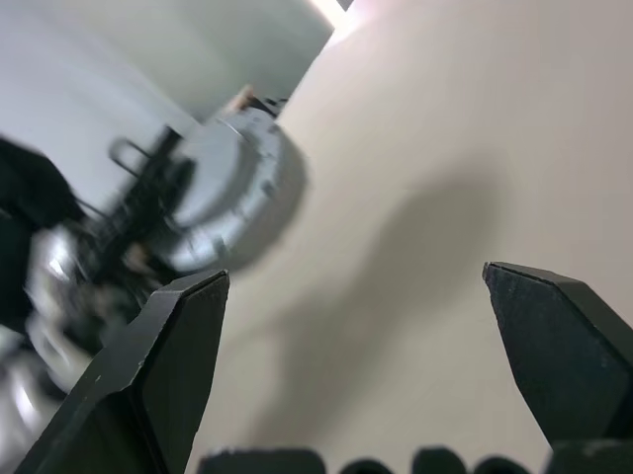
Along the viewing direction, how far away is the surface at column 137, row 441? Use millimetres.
Estimated at 62 millimetres.
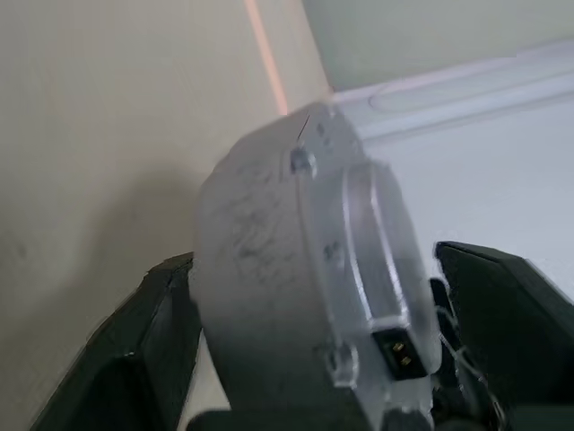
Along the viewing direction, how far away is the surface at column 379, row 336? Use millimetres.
Estimated at 68 millimetres.
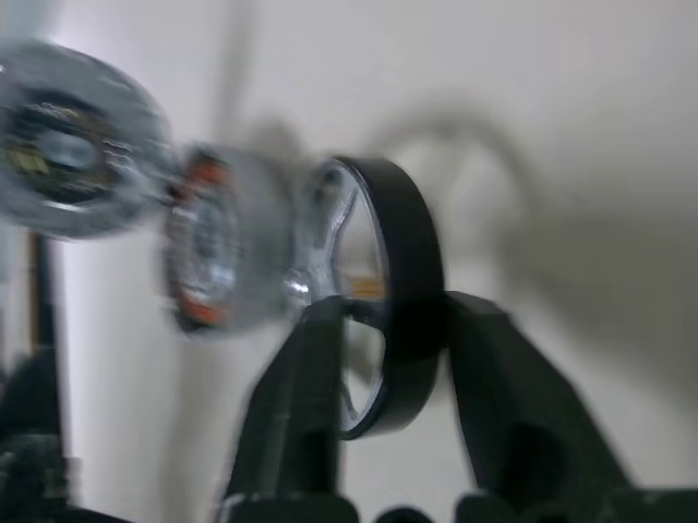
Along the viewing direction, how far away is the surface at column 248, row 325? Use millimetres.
Estimated at 191 millimetres.
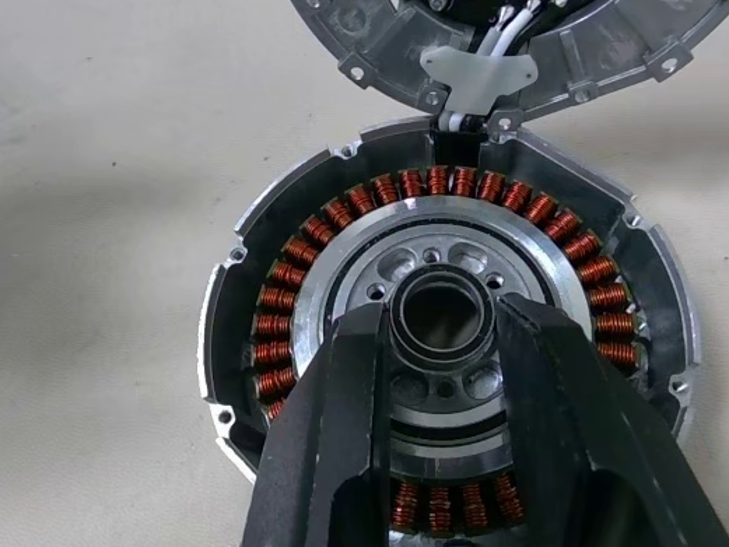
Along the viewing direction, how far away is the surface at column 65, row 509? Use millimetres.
Estimated at 129 millimetres.
